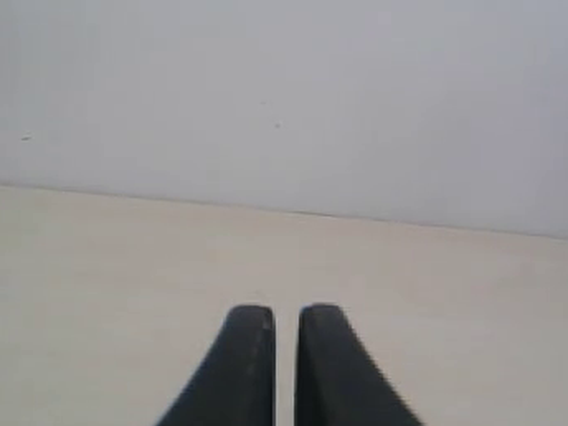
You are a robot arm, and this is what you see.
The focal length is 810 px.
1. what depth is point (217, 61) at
About 26.2 inches.
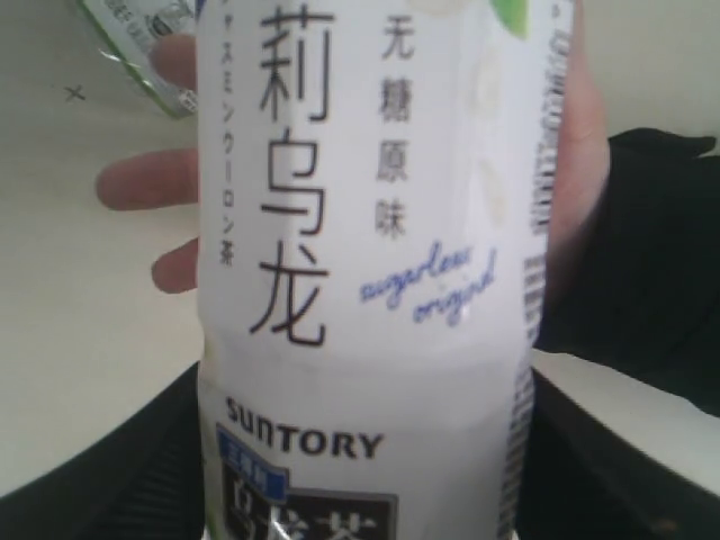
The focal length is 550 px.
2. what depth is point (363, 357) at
About 2.9 inches.
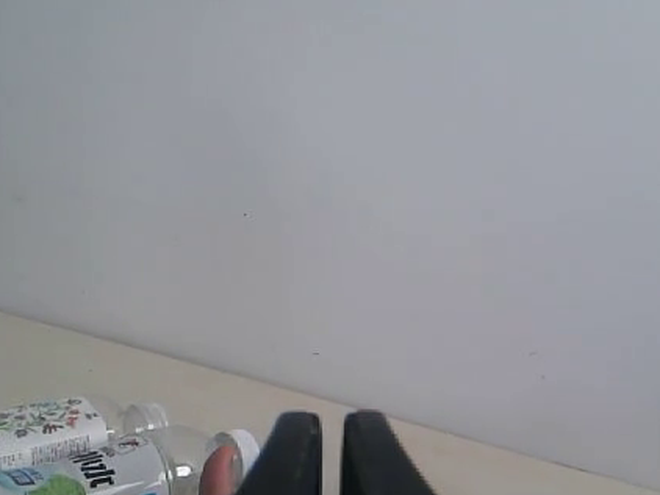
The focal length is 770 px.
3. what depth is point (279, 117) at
About 27.2 inches.
